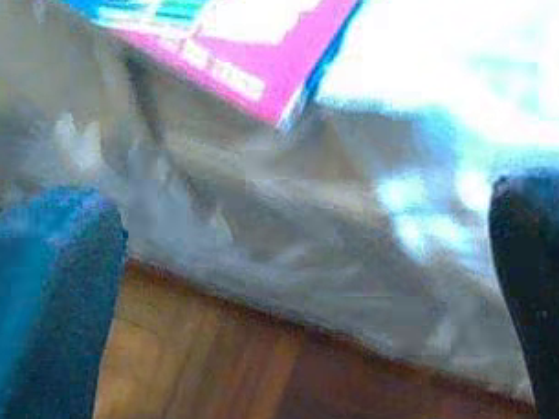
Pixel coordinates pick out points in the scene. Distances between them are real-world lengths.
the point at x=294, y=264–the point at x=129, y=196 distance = 9.5 cm
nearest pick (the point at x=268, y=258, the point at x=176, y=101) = the point at x=176, y=101
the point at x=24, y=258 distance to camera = 7.1 cm
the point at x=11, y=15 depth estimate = 33.8 cm
